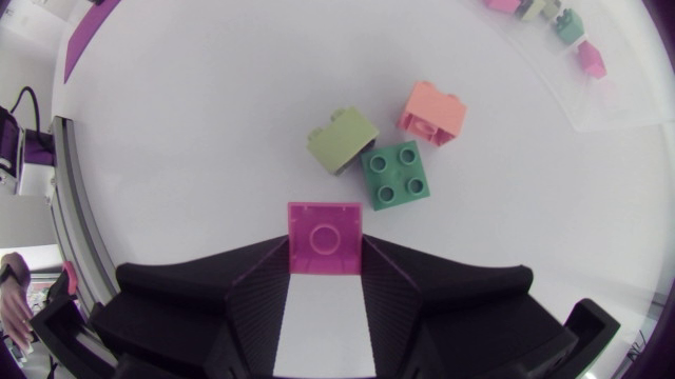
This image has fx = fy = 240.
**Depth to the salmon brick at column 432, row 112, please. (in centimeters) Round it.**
11

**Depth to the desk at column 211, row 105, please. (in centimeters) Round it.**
16

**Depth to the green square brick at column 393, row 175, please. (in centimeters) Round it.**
12

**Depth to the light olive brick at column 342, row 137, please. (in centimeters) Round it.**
11

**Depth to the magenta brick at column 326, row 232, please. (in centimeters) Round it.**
10

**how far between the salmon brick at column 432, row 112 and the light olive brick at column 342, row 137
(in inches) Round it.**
2

